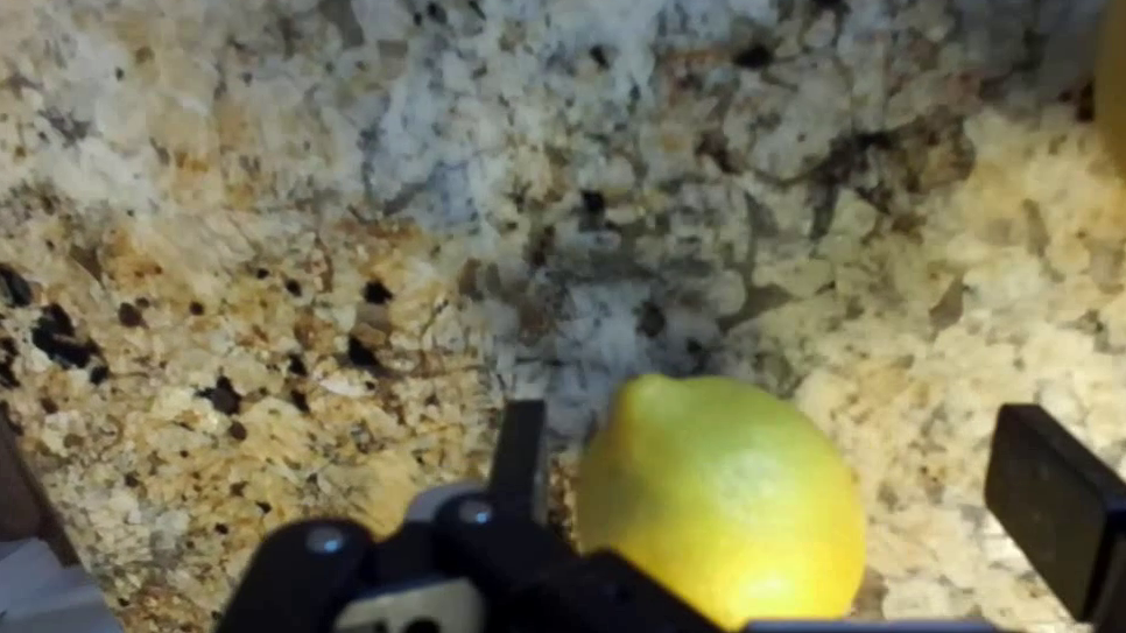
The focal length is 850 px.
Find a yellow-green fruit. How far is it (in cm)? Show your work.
Position in the image: (715, 479)
Edges: (600, 429), (862, 573)
Apparent size = √((862 − 600)² + (573 − 429)²) = 299 px
Real size ≈ 5.8 cm
Depth = focal length × real size ÷ apparent size = 850 × 5.8 ÷ 299 = 16.5 cm
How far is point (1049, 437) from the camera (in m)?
0.14
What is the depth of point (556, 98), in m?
0.19
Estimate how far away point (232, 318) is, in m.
0.23
